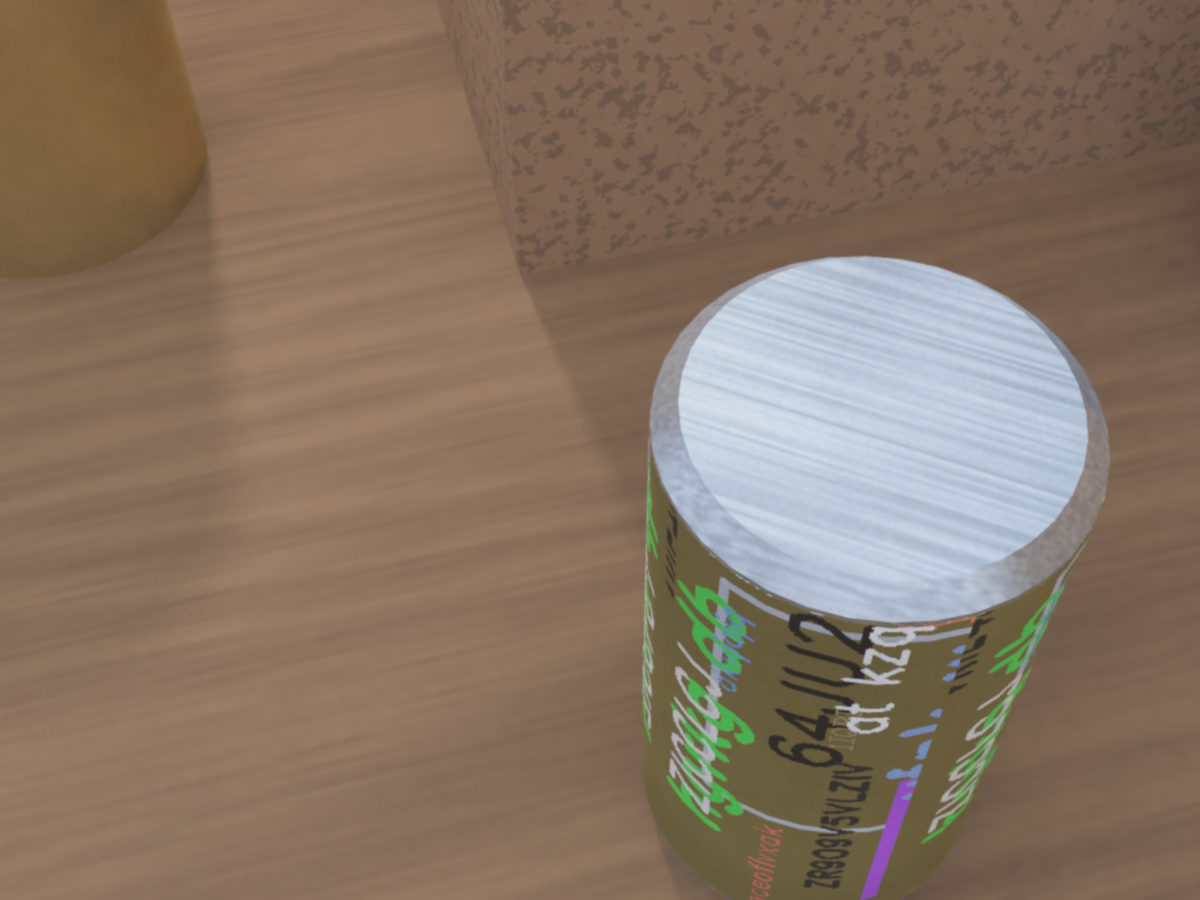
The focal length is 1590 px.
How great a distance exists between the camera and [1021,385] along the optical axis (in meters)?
0.23

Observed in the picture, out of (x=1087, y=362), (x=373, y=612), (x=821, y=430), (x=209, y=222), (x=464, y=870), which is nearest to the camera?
(x=821, y=430)

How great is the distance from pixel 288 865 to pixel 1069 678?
6.56 inches

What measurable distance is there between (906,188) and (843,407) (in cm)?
20.6

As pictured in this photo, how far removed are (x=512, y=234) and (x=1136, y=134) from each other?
0.17m

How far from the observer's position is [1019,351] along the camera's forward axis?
232 millimetres

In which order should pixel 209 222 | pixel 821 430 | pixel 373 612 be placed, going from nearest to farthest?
1. pixel 821 430
2. pixel 373 612
3. pixel 209 222

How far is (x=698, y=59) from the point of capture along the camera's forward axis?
0.36 m

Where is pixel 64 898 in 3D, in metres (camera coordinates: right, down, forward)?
(-0.105, 0.088, 0.311)

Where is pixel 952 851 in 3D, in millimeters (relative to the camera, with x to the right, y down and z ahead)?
(70, 80, 315)

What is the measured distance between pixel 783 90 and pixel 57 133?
17.2 centimetres

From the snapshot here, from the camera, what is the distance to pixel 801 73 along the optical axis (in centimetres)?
37.5

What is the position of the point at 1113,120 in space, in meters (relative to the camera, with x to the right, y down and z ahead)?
(0.135, -0.086, 0.417)

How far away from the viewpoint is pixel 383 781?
0.33 m

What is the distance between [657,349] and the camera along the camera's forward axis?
1.285ft

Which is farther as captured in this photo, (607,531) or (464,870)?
(607,531)

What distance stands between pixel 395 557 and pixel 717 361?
145 millimetres

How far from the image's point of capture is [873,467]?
0.723 feet

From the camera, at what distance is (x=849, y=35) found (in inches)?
14.55

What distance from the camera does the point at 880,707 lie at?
230mm

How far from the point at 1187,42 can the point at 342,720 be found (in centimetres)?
26.6

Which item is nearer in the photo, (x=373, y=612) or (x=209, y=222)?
(x=373, y=612)

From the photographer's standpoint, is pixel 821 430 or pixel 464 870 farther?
pixel 464 870
